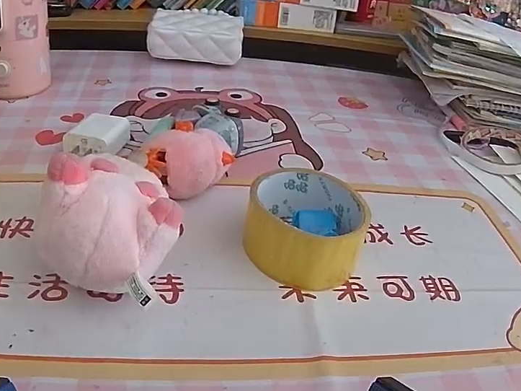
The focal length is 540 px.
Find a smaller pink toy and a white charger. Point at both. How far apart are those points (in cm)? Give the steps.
Smaller pink toy: at (194, 168), depth ≈ 40.2 cm
White charger: at (97, 135), depth ≈ 44.8 cm
Gap across the image ≈ 9.0 cm
Depth gap = 44.8 − 40.2 = 4.6 cm
Total distance = √(gap across the image² + depth gap²) = √(9.0² + 4.6²) = 10.1 cm
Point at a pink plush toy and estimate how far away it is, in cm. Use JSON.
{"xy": [101, 229], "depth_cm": 29.2}
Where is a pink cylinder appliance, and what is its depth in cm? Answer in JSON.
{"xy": [11, 24], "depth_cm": 51.9}
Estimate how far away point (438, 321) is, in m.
0.33
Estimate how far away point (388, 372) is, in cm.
29.7
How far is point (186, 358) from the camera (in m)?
0.30
